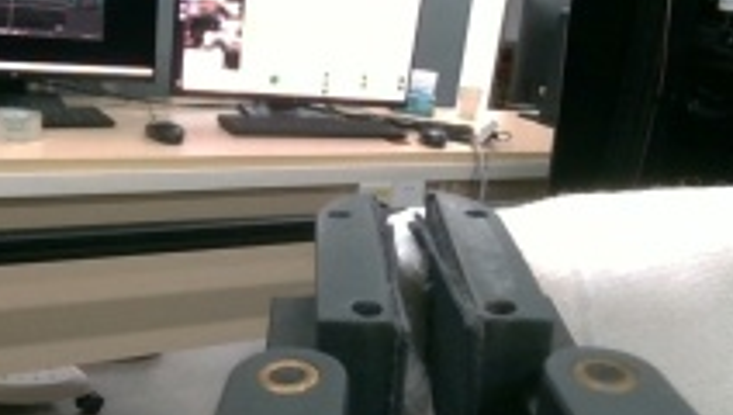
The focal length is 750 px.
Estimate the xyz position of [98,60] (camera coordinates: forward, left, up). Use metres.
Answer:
(1.637, 0.596, 0.326)

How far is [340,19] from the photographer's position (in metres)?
1.824

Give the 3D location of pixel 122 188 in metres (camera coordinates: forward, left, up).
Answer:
(1.303, 0.431, 0.033)

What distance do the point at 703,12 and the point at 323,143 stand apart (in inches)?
31.63

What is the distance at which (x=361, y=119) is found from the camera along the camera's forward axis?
1.889 metres

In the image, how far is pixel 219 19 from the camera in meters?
1.705

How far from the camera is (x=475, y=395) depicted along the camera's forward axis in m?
0.077

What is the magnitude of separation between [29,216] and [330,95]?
857 millimetres

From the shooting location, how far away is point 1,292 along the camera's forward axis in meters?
1.307

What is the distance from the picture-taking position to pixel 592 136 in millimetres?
1541

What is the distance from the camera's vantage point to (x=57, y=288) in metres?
1.359

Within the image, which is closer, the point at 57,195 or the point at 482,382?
the point at 482,382

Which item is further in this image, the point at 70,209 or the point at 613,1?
the point at 613,1

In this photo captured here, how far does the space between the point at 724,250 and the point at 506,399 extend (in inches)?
3.83

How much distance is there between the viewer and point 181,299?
1501mm

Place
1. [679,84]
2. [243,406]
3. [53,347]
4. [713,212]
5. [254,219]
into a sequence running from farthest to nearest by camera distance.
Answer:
[679,84], [53,347], [254,219], [713,212], [243,406]

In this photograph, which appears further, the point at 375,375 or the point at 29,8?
the point at 29,8

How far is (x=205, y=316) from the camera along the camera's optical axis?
5.062 ft

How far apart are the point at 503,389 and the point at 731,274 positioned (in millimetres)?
97

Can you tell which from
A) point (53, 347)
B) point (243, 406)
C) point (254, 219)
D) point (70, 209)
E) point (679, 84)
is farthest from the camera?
point (679, 84)

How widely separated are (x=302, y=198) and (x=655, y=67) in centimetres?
72.9

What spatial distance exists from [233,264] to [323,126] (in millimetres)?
411

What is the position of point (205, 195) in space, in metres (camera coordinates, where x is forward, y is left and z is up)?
(1.415, 0.307, 0.023)
